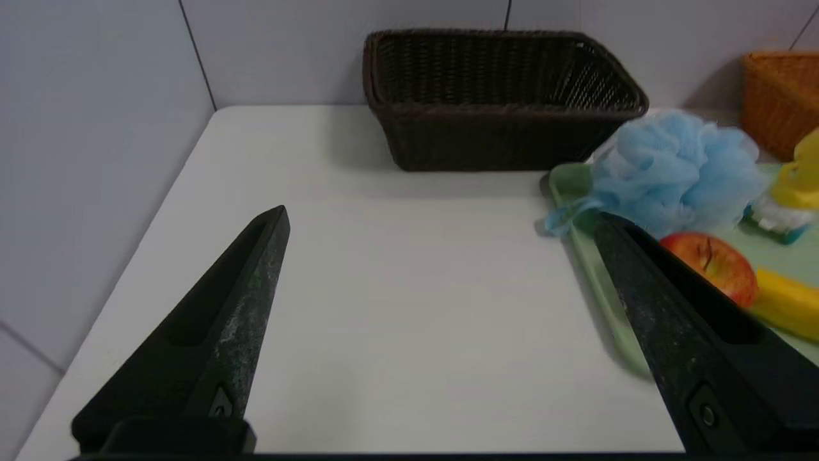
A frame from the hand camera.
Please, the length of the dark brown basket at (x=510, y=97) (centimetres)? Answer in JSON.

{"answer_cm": 28.6}

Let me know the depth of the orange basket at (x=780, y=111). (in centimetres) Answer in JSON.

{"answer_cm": 50.6}

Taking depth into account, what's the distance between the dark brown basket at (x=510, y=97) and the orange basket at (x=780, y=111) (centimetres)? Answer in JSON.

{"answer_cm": 33.0}

